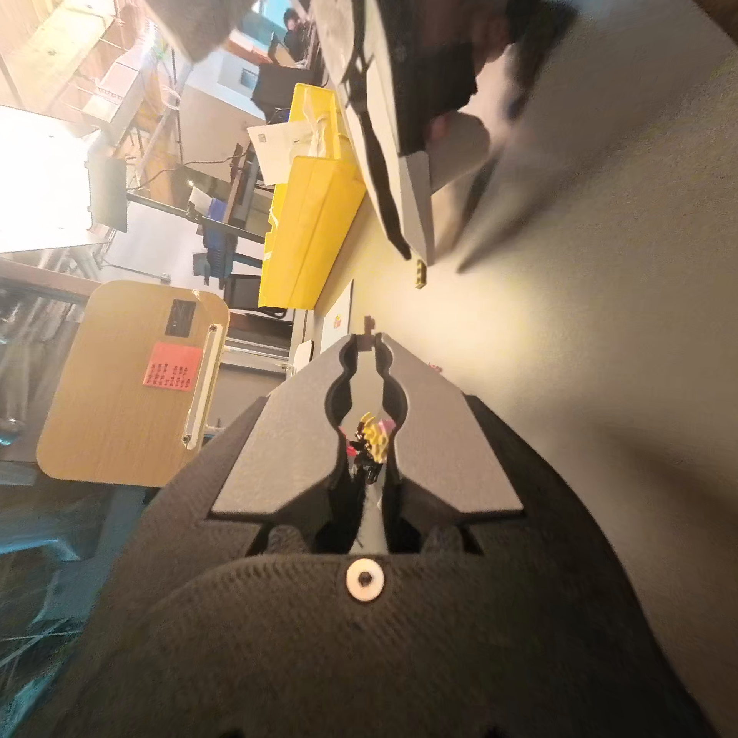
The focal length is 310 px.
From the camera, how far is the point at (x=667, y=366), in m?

0.091 m

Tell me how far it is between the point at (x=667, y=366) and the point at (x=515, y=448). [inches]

2.2 in

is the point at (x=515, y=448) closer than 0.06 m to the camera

no

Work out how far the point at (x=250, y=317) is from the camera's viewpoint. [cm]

304.6 cm

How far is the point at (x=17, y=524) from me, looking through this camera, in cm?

351.3 cm

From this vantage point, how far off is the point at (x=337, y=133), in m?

0.414 m

